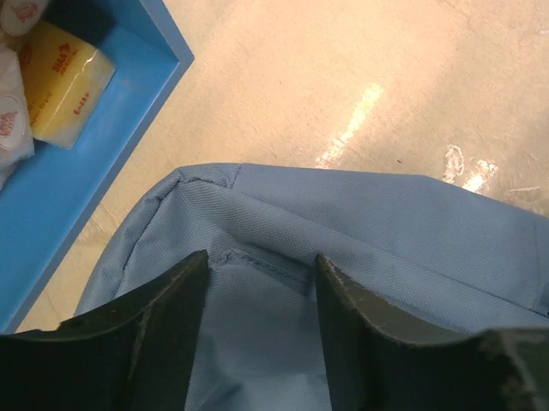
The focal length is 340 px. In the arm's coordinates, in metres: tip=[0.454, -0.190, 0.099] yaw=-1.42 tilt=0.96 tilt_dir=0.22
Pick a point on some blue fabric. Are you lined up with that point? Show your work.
Blue fabric: pixel (452, 254)
Where the gripper would land if it went straight down: (261, 263)
Offset right in the image ≈ 0.088 m
Offset up in the image ≈ 0.004 m
Image right, in the arm's axes = (cos(yaw), sin(yaw)) = (cos(-1.42), sin(-1.42)) = (0.150, -0.989)
Image up, in the arm's axes = (-sin(yaw), cos(yaw)) = (0.989, 0.150)
Move = offset right * image right + offset up * image up = 0.088 * (0.150, -0.989) + 0.004 * (0.989, 0.150) = (0.017, -0.086) m
Goal = tip + move = (0.454, -0.190) + (0.017, -0.086) = (0.471, -0.276) m
Distance to move = sqrt(0.017^2 + (-0.086)^2) = 0.088 m
Lined up (within 0.02 m)? 0.088 >= 0.02, so no
